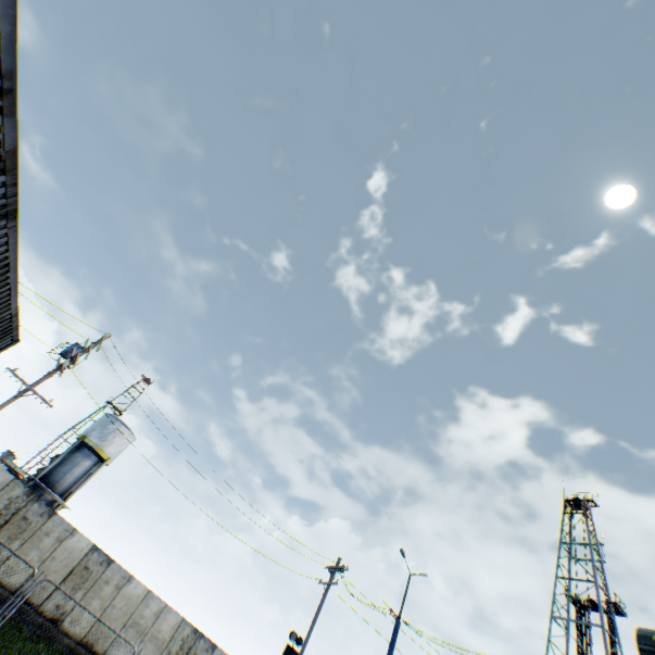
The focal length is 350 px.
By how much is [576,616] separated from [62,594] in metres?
47.9

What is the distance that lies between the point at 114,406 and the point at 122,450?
49.5m

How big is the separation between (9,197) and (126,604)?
65.3ft

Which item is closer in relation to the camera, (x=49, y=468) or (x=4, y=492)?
(x=4, y=492)

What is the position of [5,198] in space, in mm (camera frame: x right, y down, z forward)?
(-5536, -2227, 5805)

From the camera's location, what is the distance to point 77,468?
31.4m

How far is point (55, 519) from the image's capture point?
1647 cm

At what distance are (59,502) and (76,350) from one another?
23.6m

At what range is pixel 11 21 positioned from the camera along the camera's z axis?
376cm

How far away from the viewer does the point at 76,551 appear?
16521 mm

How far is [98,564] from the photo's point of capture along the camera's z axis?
16.8 metres

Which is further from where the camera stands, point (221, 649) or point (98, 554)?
point (221, 649)

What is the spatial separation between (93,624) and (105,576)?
1816 millimetres

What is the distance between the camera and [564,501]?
4513 centimetres

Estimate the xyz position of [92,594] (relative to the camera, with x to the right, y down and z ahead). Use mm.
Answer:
(-11194, 12674, 16344)

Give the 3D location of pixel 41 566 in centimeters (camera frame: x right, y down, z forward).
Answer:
(-1307, 1088, 1561)

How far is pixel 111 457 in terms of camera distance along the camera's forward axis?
33.5 m

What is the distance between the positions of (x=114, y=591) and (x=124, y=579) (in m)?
0.56

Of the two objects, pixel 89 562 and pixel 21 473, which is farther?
pixel 21 473

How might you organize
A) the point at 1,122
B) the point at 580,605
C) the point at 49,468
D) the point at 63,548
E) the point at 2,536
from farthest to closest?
the point at 580,605 → the point at 49,468 → the point at 63,548 → the point at 2,536 → the point at 1,122

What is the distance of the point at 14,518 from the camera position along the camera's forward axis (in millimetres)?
15607

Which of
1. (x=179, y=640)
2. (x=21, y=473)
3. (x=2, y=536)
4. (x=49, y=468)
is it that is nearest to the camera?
(x=2, y=536)

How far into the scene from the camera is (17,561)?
49.9 feet
